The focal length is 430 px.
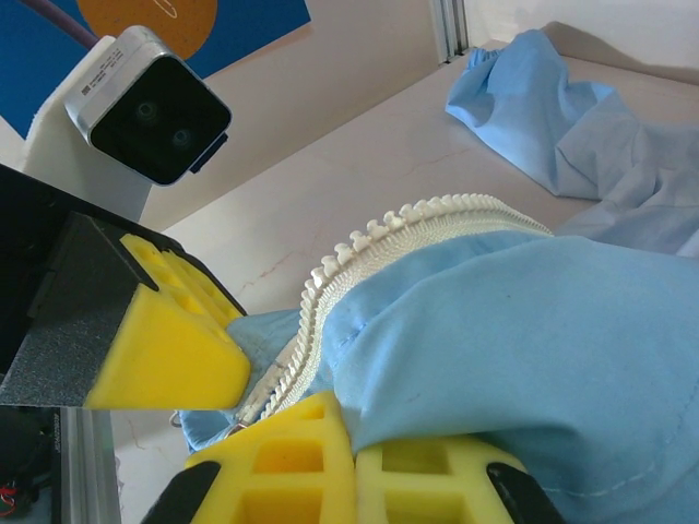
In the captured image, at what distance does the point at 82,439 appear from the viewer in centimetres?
39.1

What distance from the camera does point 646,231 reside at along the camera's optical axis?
314mm

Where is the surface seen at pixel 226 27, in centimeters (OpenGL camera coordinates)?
(-16.2, 31.5, -57.2)

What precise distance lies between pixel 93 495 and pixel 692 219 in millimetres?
517

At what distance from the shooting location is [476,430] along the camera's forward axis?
65mm

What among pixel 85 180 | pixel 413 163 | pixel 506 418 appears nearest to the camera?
pixel 506 418

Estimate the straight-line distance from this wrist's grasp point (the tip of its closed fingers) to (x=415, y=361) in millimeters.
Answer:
34

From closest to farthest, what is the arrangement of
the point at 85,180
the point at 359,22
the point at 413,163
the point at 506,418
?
the point at 506,418, the point at 85,180, the point at 413,163, the point at 359,22

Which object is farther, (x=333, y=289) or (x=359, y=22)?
(x=359, y=22)

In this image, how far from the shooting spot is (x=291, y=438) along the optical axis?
7.2 centimetres

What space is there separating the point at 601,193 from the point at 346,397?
379mm

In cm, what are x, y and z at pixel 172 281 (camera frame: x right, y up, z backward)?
(-5.7, -0.6, -13.9)

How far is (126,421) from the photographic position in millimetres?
397

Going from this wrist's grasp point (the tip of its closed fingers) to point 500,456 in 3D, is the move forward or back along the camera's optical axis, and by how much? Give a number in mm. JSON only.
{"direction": "back", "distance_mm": 28}

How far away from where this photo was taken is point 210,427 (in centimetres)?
13.5

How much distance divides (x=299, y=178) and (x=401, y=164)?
0.461ft

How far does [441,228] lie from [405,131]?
534 mm

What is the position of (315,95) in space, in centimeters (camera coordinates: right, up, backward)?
(-5.2, 26.7, -68.6)

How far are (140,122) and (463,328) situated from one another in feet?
0.435

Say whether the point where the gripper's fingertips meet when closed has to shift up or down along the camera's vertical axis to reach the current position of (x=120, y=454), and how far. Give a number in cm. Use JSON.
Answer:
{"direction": "down", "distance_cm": 13.6}

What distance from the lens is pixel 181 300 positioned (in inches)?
5.19

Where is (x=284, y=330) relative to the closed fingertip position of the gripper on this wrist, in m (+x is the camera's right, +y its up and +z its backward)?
(-0.021, 0.013, -0.037)

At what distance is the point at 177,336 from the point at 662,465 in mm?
110

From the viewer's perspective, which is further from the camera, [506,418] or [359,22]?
[359,22]

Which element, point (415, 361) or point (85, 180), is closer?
point (415, 361)

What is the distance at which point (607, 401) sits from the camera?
0.066 m

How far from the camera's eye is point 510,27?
0.646 meters
